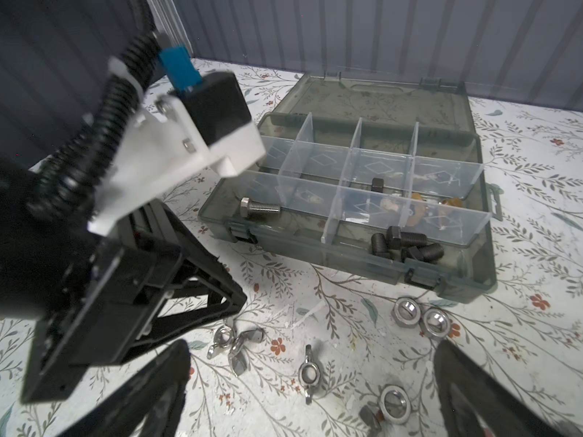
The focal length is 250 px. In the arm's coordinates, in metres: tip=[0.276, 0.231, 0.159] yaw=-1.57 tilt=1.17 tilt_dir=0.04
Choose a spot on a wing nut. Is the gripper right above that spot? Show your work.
Wing nut: at (310, 372)
Spot straight below the gripper: (327, 396)
Gap right in the image ≈ -0.014 m
Gap up in the image ≈ 0.016 m
Image right, in the arm's axes = (cos(yaw), sin(yaw)) = (cos(-1.57), sin(-1.57)) = (0.001, -1.000)
Image up, in the arm's axes = (-sin(yaw), cos(yaw)) = (1.000, 0.001)
Move = gap right * image right + gap up * image up = -0.014 * (0.001, -1.000) + 0.016 * (1.000, 0.001) = (0.016, 0.014) m
Goal = tip + move = (0.276, 0.231) + (0.016, 0.014) = (0.292, 0.245) m
Distance to move = sqrt(0.016^2 + 0.014^2) = 0.021 m
Lined up (within 0.02 m)? 0.021 >= 0.02, so no
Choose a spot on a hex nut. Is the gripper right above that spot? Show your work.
Hex nut: at (394, 404)
Spot straight below the gripper: (327, 396)
Gap right in the image ≈ 0.054 m
Gap up in the image ≈ -0.007 m
Image right, in the arm's axes = (cos(yaw), sin(yaw)) = (cos(-1.57), sin(-1.57)) = (0.001, -1.000)
Image up, in the arm's axes = (-sin(yaw), cos(yaw)) = (1.000, 0.001)
Move = gap right * image right + gap up * image up = 0.054 * (0.001, -1.000) + (-0.007) * (1.000, 0.001) = (-0.007, -0.054) m
Goal = tip + move = (0.276, 0.231) + (-0.007, -0.054) = (0.269, 0.177) m
Distance to move = sqrt((-0.007)^2 + (-0.054)^2) = 0.054 m
Lined up (within 0.02 m)? 0.054 >= 0.02, so no
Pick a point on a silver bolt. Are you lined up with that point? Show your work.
Silver bolt: at (260, 208)
Spot straight below the gripper: (327, 396)
Gap right in the image ≈ -0.075 m
Gap up in the image ≈ 0.184 m
Image right, in the arm's axes = (cos(yaw), sin(yaw)) = (cos(-1.57), sin(-1.57)) = (0.001, -1.000)
Image up, in the arm's axes = (-sin(yaw), cos(yaw)) = (1.000, 0.001)
Move = gap right * image right + gap up * image up = -0.075 * (0.001, -1.000) + 0.184 * (1.000, 0.001) = (0.184, 0.075) m
Goal = tip + move = (0.276, 0.231) + (0.184, 0.075) = (0.460, 0.306) m
Distance to move = sqrt(0.184^2 + 0.075^2) = 0.199 m
Lined up (within 0.02 m)? 0.199 >= 0.02, so no
